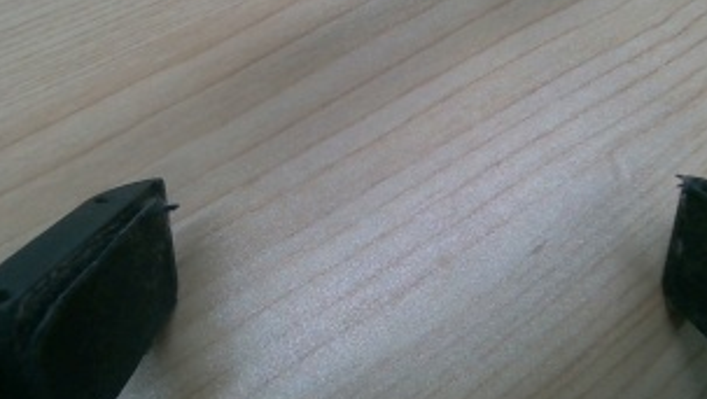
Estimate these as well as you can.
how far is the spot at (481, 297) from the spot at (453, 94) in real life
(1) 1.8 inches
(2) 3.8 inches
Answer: (1)
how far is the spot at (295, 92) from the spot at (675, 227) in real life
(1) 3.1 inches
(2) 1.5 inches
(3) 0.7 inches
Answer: (1)
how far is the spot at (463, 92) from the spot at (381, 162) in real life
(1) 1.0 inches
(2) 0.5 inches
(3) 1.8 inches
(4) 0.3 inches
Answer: (1)
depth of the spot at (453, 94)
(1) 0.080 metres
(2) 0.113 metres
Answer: (2)
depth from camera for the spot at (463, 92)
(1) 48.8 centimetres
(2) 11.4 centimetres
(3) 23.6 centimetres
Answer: (2)
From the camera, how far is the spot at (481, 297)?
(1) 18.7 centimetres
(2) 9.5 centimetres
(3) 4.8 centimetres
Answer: (2)
